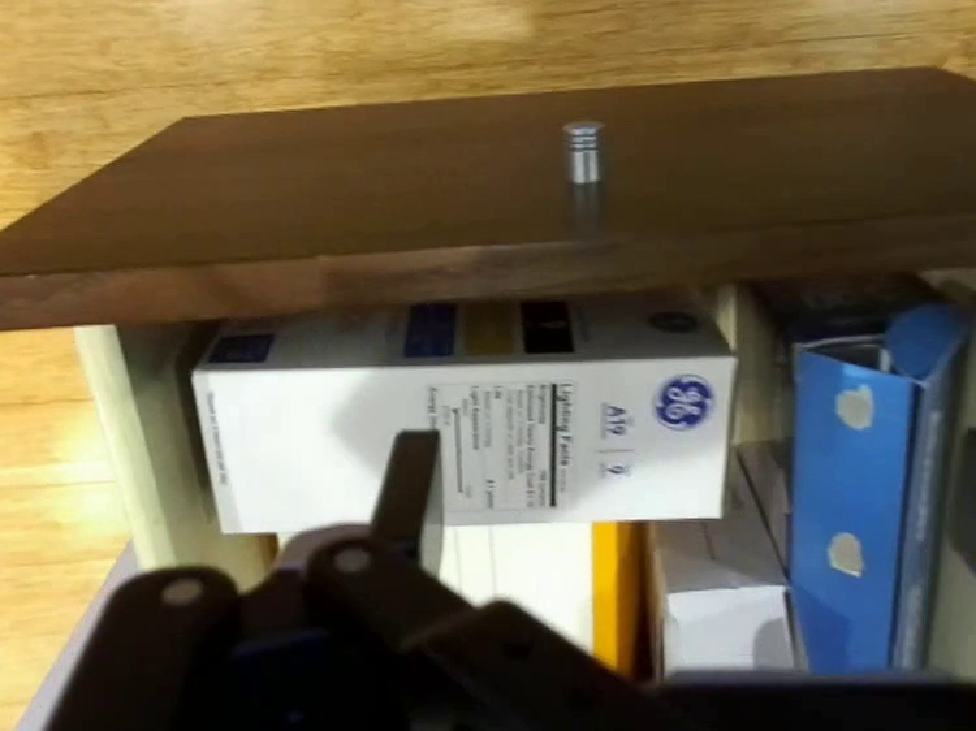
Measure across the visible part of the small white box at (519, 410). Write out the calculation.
Physical size ≈ 17.2 cm
Edge pixels: (199, 421), (730, 403)
Size in the image = √((730 - 199)² + (421 - 403)²) = 531 px
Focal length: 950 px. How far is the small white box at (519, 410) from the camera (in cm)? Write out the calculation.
Depth = focal length · physical size / size in the image = 950 · 17.2 / 531 = 30.8 cm
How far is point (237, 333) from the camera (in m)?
0.33
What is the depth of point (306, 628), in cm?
11.2
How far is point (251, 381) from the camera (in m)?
0.30
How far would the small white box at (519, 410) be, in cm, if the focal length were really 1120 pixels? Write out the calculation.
Depth = focal length · physical size / size in the image = 1120 · 17.2 / 531 = 36.3 cm
